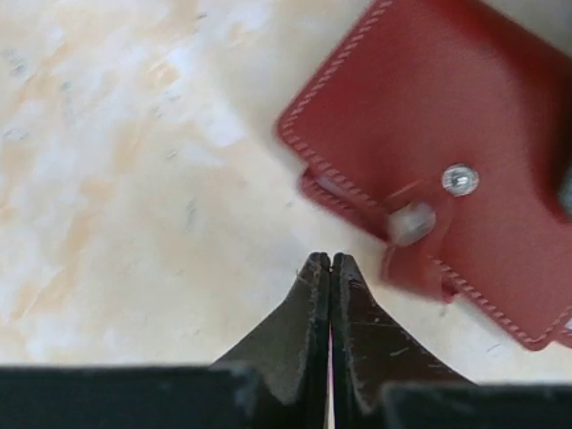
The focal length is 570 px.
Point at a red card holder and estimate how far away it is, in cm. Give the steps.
Pixel: (440, 93)
Edges: (397, 286), (549, 46)
Apparent size = √((549 - 397)² + (286 - 46)²) = 284 px
Actual size ≈ 8.3 cm
Depth = focal length · actual size / apparent size = 570 · 8.3 / 284 = 16.7 cm
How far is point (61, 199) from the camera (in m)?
0.196
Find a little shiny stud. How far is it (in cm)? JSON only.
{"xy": [460, 176], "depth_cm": 16.6}
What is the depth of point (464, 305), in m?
0.184
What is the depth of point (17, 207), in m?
0.198
